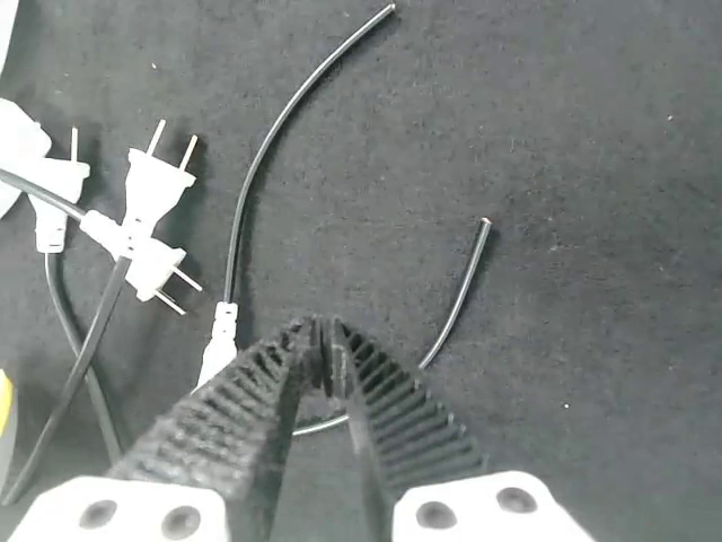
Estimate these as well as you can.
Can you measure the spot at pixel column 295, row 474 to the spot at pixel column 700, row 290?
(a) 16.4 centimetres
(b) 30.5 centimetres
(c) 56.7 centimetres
(a)

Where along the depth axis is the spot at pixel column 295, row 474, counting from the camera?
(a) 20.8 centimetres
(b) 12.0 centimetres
(a)

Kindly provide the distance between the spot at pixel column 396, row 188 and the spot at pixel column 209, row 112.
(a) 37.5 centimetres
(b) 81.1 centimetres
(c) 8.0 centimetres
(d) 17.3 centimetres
(c)

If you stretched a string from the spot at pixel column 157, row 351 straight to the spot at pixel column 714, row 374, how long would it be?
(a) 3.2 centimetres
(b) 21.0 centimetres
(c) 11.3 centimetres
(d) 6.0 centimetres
(b)

